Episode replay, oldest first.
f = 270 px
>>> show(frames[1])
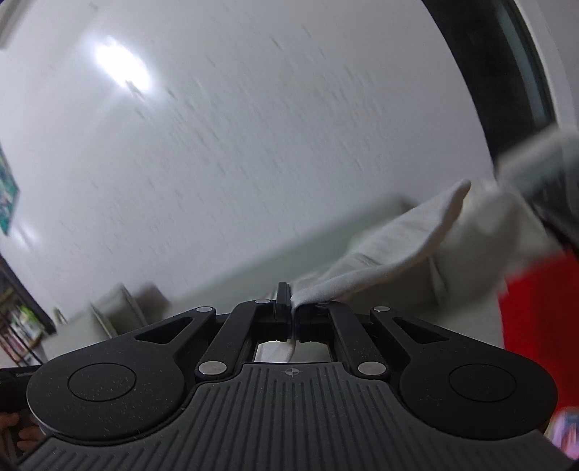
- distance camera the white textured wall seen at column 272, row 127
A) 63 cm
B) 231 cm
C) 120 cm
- A) 63 cm
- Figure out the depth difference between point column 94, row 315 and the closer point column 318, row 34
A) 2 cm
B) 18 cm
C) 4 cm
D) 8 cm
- B) 18 cm
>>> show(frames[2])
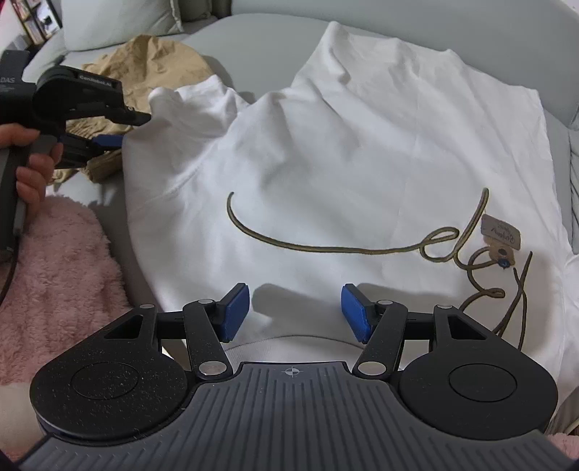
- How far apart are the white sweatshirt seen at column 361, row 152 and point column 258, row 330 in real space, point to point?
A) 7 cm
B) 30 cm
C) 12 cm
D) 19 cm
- D) 19 cm
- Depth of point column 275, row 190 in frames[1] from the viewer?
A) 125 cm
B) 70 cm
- B) 70 cm
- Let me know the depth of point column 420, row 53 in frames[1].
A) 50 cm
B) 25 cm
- A) 50 cm
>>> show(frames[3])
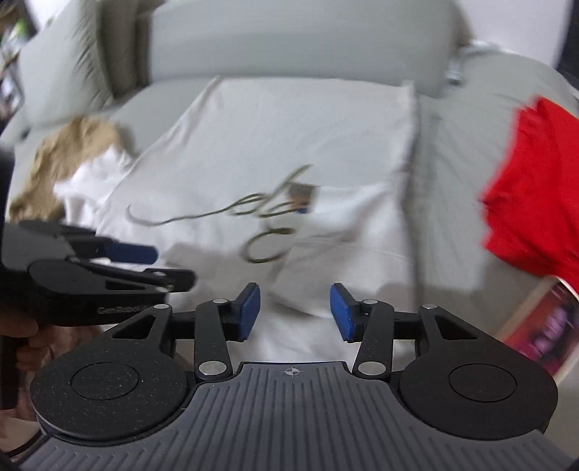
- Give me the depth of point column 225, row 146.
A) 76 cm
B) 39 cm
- B) 39 cm
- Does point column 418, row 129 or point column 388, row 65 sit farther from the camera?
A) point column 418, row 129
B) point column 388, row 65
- B) point column 388, row 65
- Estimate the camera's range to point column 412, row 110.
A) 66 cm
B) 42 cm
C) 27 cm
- B) 42 cm
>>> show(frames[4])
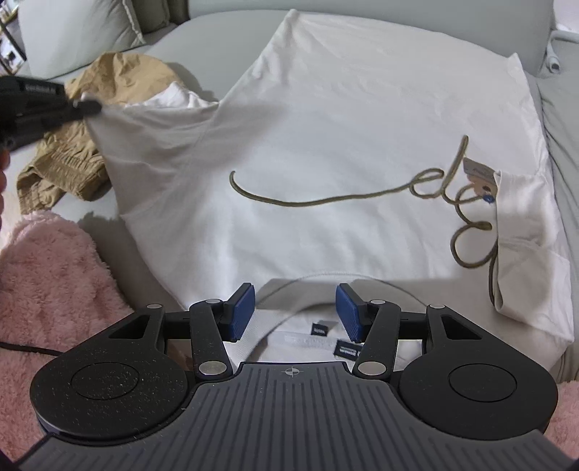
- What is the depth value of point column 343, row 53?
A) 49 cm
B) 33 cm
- B) 33 cm
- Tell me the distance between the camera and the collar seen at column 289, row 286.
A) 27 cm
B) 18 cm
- B) 18 cm
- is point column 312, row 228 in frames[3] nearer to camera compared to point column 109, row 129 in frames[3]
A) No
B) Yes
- B) Yes
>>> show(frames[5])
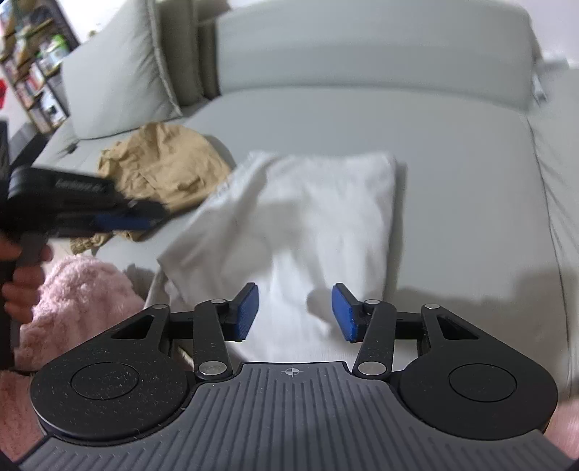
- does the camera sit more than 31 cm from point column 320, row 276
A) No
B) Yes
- A) No
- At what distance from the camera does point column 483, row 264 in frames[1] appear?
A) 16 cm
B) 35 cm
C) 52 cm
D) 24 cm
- C) 52 cm
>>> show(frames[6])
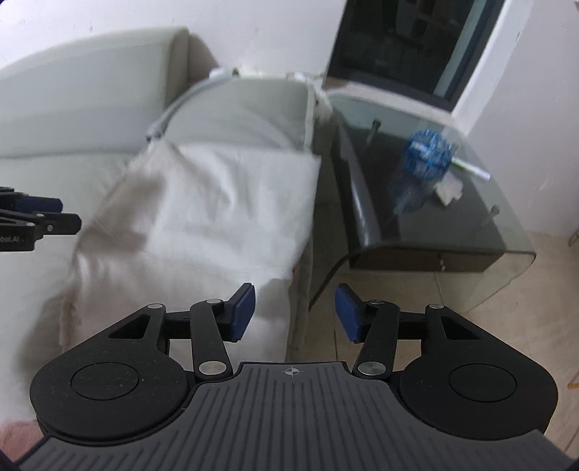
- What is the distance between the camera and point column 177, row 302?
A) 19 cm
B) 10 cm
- A) 19 cm
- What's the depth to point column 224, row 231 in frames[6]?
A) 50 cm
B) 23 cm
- B) 23 cm
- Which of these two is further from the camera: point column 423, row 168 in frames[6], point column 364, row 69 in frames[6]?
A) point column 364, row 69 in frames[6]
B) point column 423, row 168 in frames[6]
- A) point column 364, row 69 in frames[6]
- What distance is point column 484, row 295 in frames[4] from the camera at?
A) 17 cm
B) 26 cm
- A) 17 cm
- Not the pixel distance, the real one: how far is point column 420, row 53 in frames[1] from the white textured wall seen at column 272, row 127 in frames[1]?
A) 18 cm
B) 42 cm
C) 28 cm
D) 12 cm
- B) 42 cm
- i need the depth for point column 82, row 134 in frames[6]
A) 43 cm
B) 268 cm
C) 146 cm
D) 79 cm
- A) 43 cm
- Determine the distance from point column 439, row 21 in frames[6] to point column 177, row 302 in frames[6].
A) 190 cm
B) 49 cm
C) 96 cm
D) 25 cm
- C) 96 cm
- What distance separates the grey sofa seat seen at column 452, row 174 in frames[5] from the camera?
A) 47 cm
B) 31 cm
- B) 31 cm
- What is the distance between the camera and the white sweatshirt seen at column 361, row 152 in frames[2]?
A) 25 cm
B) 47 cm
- A) 25 cm
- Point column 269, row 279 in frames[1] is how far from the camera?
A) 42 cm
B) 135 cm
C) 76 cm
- C) 76 cm
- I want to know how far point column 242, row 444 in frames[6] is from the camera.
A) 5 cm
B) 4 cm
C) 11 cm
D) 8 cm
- B) 4 cm
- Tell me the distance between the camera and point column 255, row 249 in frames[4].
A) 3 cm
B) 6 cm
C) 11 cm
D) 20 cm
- D) 20 cm
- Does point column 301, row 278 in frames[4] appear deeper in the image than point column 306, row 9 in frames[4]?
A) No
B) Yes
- A) No
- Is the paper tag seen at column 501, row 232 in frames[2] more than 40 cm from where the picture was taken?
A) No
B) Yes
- A) No
